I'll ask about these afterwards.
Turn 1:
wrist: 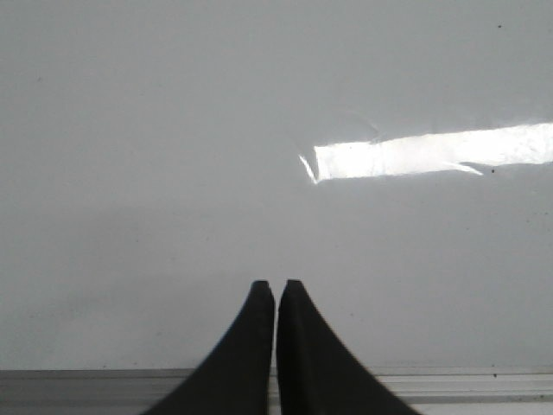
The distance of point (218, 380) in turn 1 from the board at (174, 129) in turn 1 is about thirteen centimetres.
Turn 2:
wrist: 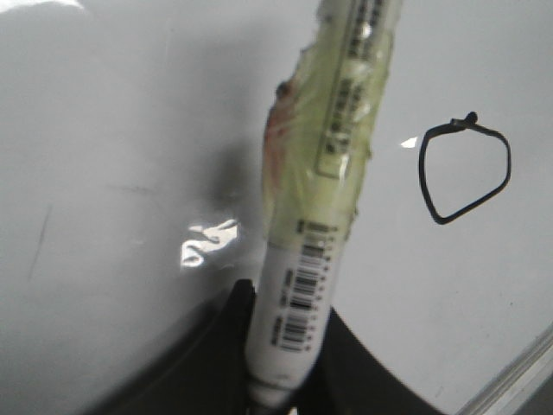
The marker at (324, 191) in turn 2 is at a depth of seven centimetres.
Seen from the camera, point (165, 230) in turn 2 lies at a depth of eleven centimetres.
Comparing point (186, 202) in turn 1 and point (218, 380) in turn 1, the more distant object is point (186, 202) in turn 1.
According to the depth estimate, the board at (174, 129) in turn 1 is eighteen centimetres from the camera.
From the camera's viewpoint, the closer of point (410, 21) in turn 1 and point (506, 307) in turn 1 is point (506, 307) in turn 1.
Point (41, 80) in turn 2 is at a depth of nine centimetres.
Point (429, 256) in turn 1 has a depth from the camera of sixteen centimetres.
